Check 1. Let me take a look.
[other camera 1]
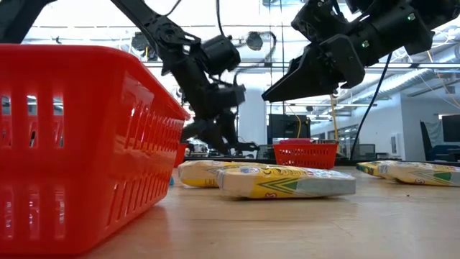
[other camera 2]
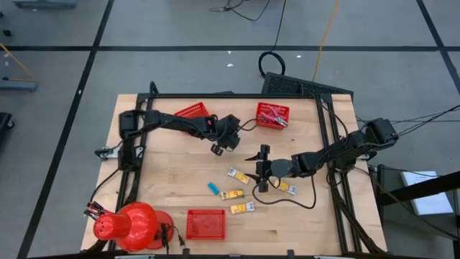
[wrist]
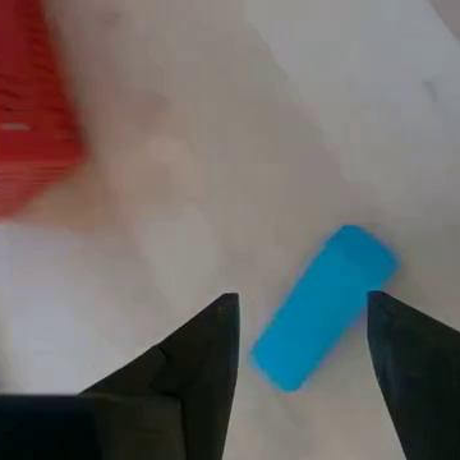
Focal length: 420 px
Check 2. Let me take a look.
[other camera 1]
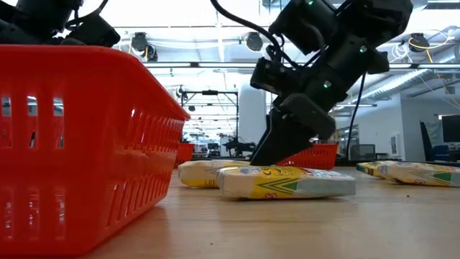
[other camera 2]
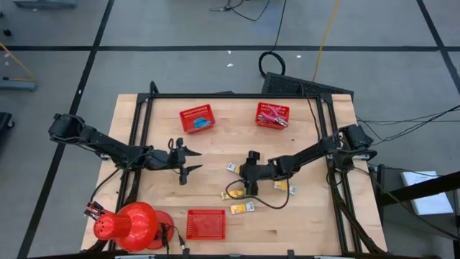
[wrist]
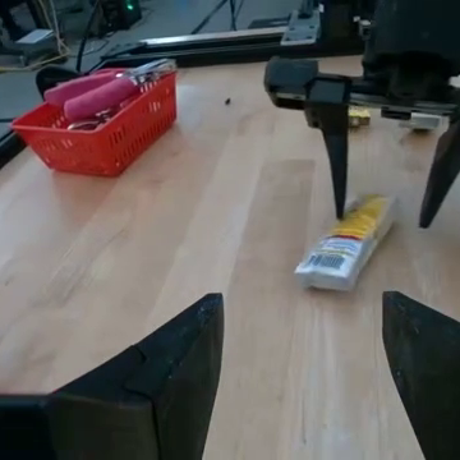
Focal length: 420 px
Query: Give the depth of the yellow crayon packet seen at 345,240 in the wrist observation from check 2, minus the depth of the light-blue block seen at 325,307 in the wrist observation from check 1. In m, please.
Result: 0.136 m
